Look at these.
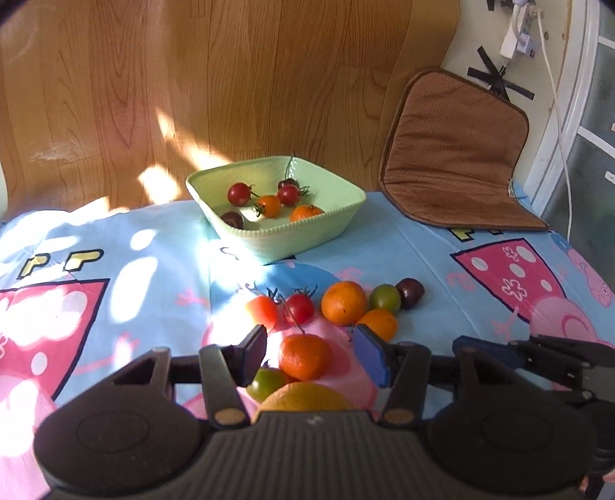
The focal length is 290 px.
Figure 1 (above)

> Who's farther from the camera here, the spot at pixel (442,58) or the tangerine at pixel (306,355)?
the spot at pixel (442,58)
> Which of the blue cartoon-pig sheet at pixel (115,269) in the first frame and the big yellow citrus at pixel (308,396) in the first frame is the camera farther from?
the blue cartoon-pig sheet
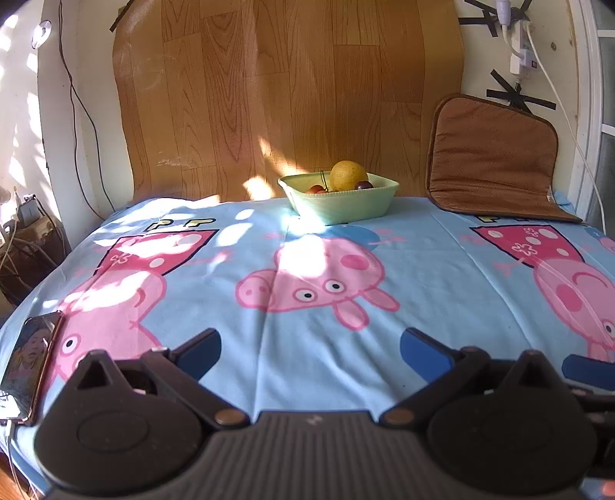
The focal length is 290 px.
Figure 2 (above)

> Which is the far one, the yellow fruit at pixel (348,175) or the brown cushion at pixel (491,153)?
the brown cushion
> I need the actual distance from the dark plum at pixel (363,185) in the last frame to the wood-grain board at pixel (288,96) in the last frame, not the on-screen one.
25.8 cm
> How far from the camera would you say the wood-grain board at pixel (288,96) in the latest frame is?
49.6 cm
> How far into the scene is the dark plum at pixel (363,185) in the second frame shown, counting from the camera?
42.1 cm
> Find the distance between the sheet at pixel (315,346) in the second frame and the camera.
22.4 cm
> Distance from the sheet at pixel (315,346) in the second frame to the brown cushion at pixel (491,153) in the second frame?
58.7 cm
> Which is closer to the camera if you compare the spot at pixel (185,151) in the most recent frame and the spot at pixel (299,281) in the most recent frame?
the spot at pixel (299,281) in the most recent frame
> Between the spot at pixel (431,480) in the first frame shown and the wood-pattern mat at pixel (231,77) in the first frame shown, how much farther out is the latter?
27.1 cm
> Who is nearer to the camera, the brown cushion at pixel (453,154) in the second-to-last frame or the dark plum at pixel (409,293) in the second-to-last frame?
the dark plum
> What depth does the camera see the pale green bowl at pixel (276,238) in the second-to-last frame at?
25.7 cm
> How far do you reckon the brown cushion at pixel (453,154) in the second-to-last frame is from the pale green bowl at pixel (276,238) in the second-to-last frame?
41.7 cm
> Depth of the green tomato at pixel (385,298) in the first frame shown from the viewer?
23.9 cm
